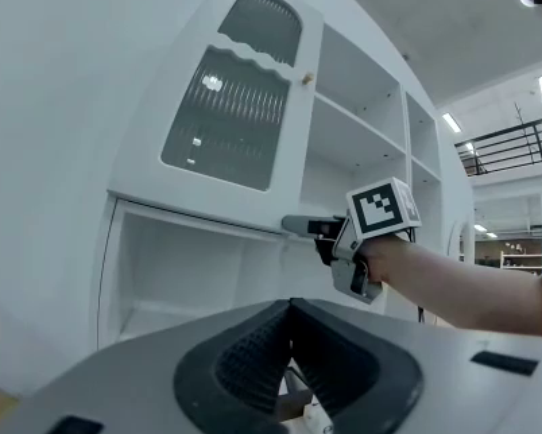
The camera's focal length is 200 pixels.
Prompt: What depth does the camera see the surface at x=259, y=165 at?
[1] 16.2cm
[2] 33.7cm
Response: 2

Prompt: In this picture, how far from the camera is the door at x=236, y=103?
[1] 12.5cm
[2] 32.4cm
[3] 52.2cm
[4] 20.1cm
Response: 2

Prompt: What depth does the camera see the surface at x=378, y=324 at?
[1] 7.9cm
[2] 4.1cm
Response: 1

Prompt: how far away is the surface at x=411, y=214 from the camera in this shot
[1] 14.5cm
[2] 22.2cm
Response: 2

